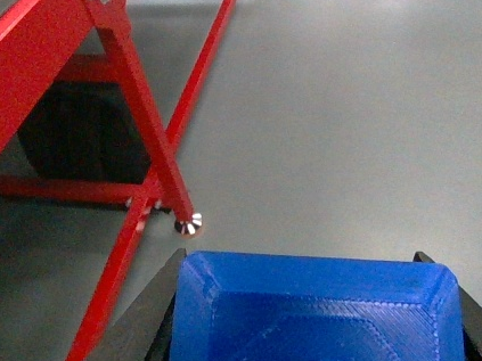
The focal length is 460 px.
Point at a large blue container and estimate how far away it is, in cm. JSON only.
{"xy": [278, 331], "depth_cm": 6.7}
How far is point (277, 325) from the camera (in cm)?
6.7
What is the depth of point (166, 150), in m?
1.053
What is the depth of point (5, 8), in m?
0.583
